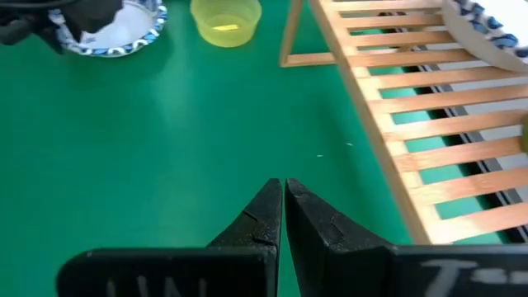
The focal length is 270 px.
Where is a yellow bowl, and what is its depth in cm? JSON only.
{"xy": [226, 17], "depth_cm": 50.4}
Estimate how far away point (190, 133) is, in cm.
39.5
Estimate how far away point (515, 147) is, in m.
0.23
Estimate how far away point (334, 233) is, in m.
0.07
